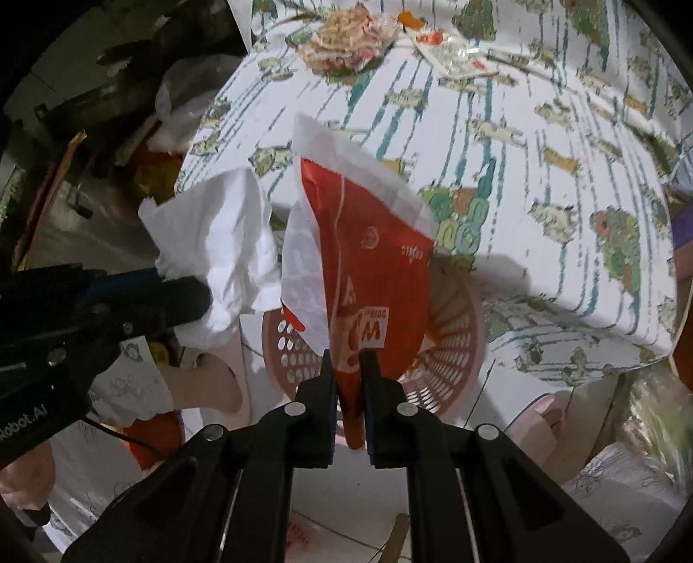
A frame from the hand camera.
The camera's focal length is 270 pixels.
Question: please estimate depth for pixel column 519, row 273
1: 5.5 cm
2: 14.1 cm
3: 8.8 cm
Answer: 2

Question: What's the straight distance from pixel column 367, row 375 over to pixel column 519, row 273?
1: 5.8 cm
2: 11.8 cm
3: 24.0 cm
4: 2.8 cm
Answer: 2

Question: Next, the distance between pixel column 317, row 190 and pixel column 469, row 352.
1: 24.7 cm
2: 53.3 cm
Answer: 1

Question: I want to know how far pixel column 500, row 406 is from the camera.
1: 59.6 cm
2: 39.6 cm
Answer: 2

